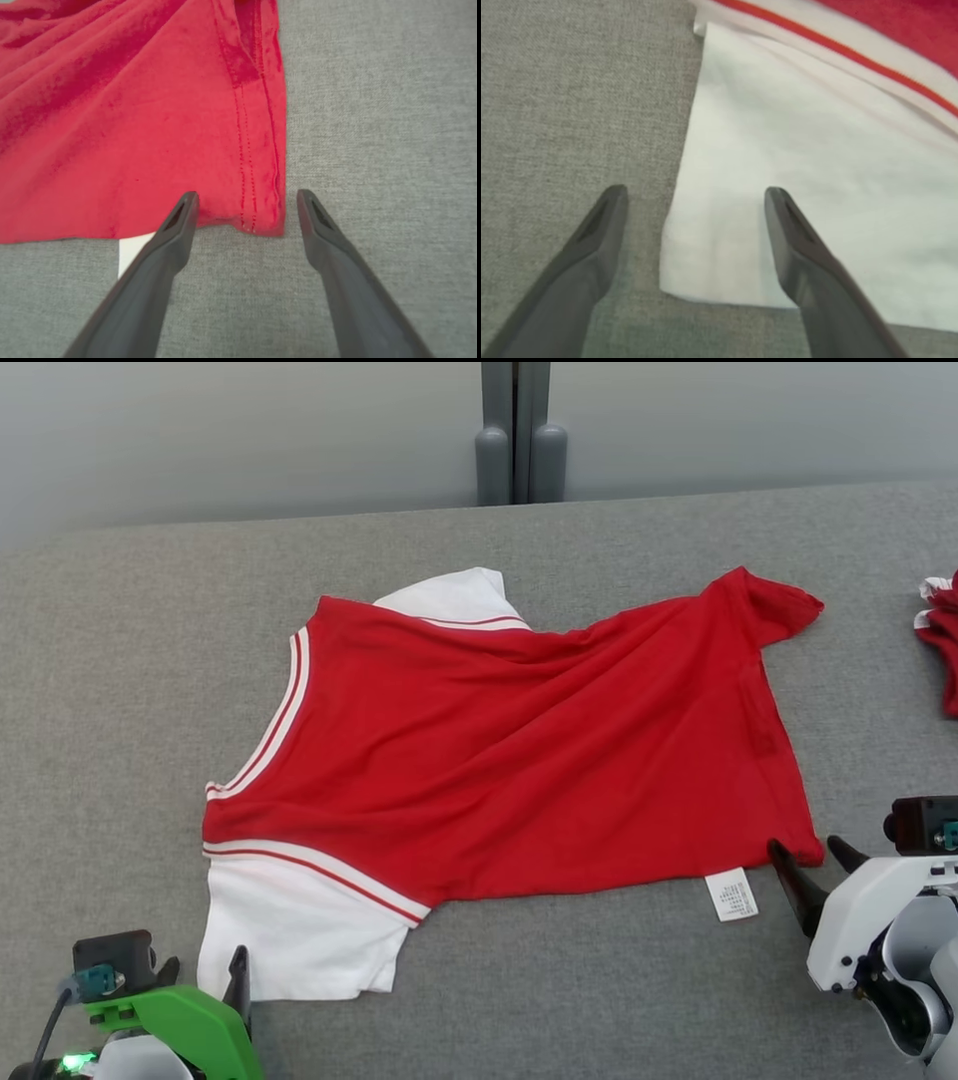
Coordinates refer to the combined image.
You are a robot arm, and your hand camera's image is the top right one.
Next: the point at (x=740, y=314) or the point at (x=800, y=54), which is closer to the camera?
The point at (x=740, y=314)
Tell me which of the point at (x=510, y=263) and the white sleeve at pixel (x=867, y=231) is more distant from the lens.
The white sleeve at pixel (x=867, y=231)
Give me the range from the camera to the point at (x=495, y=69). Measure in inches.
4.4 in
What's the distance from my viewpoint to the point at (x=863, y=42)? Measure in inches.
5.3 in
Could you tell me how far apart the white sleeve at pixel (x=867, y=231) and the point at (x=602, y=37) really are? Measure in inches.
4.6 in
